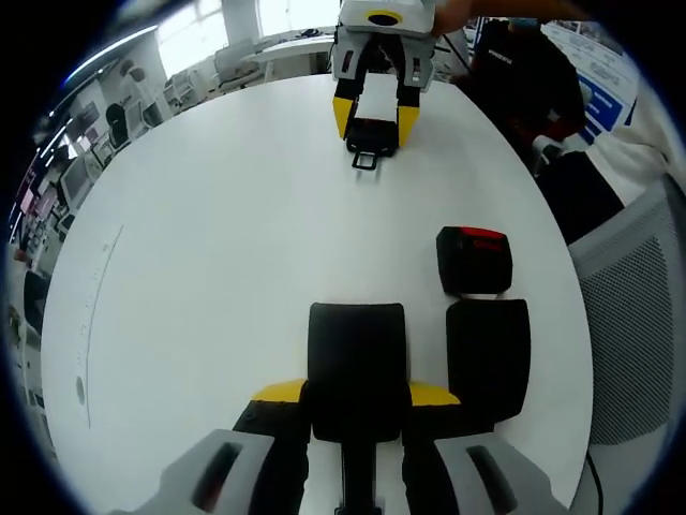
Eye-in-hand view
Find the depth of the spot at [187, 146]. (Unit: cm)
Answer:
About 24.1 cm from the camera.
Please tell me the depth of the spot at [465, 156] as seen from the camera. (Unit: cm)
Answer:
Estimated at 21.4 cm.
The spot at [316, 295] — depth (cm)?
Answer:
Its depth is about 14.2 cm.
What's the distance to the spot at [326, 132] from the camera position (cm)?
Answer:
Approximately 22.7 cm.
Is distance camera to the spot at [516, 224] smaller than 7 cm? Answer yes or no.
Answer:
no
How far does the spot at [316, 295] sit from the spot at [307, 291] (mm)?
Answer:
The distance is about 7 mm.
